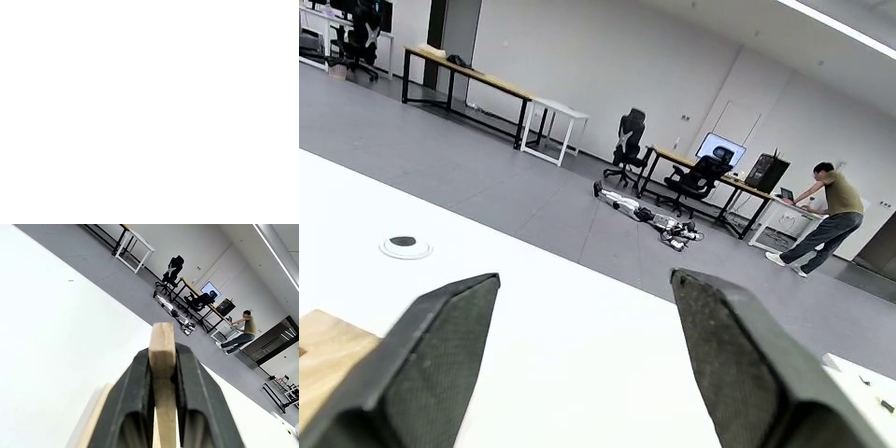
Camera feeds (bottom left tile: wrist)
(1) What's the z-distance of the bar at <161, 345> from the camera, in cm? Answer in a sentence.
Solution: Relative to the camera, the bar at <161, 345> sits at a depth of 7.0 cm.
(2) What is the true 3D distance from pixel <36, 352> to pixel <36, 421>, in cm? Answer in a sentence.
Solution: Measured point to point, pixel <36, 352> and pixel <36, 421> are 10.6 cm apart.
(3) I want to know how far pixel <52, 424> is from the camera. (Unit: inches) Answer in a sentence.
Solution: The distance from the camera to pixel <52, 424> is 6.9 in.
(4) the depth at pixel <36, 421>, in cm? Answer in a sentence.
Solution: Pixel <36, 421> appears at a camera distance of 16.7 cm.
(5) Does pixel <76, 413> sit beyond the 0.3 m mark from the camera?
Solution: no
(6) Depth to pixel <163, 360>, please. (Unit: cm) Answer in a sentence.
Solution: In camera coordinates, pixel <163, 360> has a depth of 6.9 cm.
